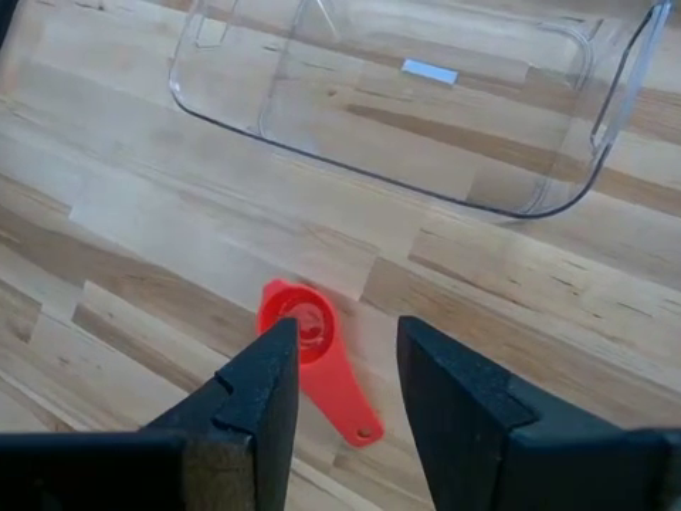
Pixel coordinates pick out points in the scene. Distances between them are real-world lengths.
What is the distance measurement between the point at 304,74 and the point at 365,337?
0.219 m

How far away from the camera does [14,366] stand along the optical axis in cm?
43.5

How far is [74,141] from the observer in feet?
1.434

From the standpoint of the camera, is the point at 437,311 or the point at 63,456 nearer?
the point at 63,456

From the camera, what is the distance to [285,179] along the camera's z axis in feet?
1.237

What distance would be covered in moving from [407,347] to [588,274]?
0.867ft

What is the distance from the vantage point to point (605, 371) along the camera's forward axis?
1.015 ft

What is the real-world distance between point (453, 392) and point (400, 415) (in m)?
0.282

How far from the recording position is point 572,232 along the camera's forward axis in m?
0.321

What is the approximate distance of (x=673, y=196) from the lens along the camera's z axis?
30.7 centimetres

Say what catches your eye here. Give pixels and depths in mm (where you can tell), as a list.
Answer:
- basket (386, 100): 360 mm
- pink cup (304, 320)

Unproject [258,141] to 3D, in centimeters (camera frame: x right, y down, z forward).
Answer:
(-7.0, -9.7, 38.6)

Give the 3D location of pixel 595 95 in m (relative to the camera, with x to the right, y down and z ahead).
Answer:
(0.173, -0.109, 0.324)

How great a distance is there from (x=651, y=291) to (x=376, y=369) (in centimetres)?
18.8

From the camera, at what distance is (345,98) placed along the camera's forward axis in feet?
1.211

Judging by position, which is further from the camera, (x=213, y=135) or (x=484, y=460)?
(x=213, y=135)

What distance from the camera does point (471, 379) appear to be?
74 mm

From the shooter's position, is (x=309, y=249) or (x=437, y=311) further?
(x=309, y=249)
